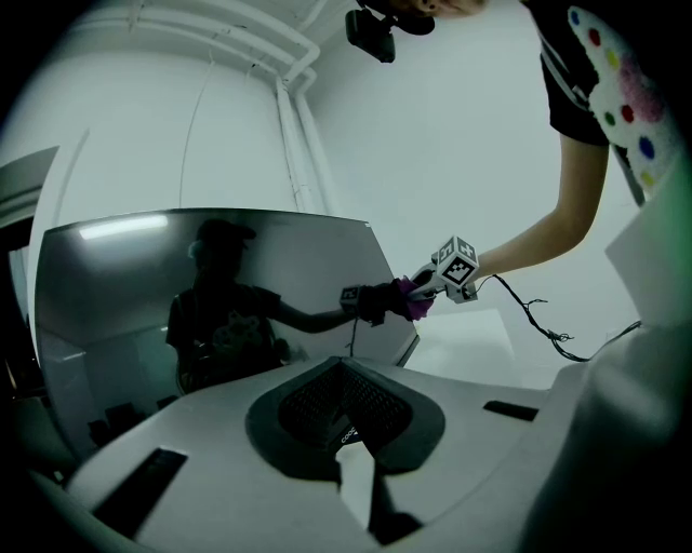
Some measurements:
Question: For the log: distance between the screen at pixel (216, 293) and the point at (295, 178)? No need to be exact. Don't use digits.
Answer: eight hundred five millimetres

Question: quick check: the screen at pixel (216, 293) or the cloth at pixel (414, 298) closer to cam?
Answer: the screen

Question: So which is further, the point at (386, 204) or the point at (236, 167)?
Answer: the point at (386, 204)

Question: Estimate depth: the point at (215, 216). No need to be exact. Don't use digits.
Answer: one hundred seventy-five millimetres

